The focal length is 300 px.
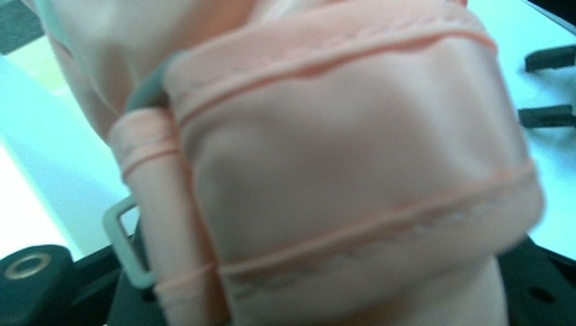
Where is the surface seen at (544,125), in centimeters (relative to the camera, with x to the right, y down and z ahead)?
(25.3, -3.7, 28.9)

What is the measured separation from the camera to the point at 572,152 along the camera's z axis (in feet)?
1.001

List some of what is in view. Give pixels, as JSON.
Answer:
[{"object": "grey buckle", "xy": [128, 241]}]

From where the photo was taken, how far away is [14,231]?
9.22 inches

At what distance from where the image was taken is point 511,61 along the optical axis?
33.9 centimetres

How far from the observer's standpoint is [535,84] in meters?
0.329

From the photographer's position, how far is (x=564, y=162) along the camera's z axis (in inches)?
11.84

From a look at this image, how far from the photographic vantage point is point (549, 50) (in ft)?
1.028

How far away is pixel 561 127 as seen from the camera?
0.284 metres

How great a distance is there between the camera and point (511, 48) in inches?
13.60
